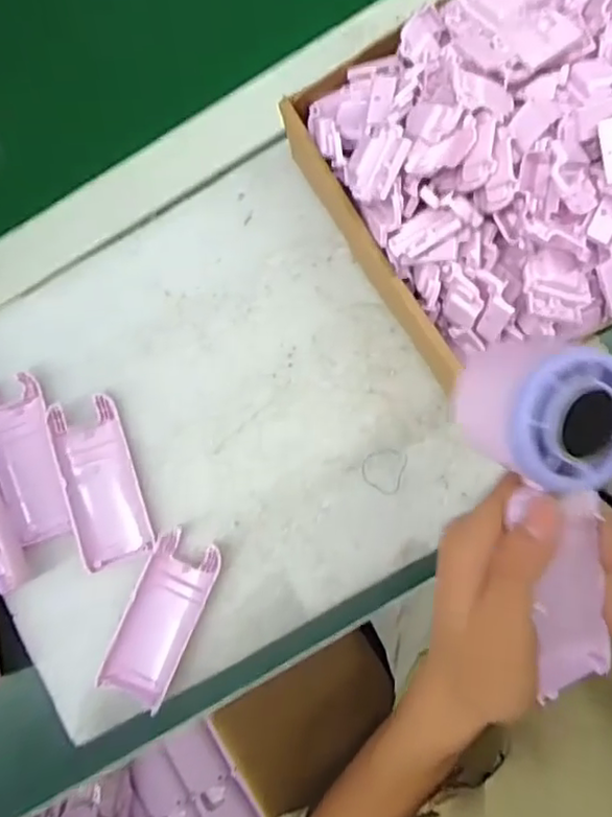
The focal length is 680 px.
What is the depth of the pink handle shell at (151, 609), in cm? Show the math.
Edges: (214, 544), (142, 705)
True size: about 10.7 cm
Size in the image = sqrt((214 - 142)^2 + (705 - 544)^2) = 176 px
Distance = focal length * true size / size in the image = 680 * 10.7 / 176 = 41.3 cm
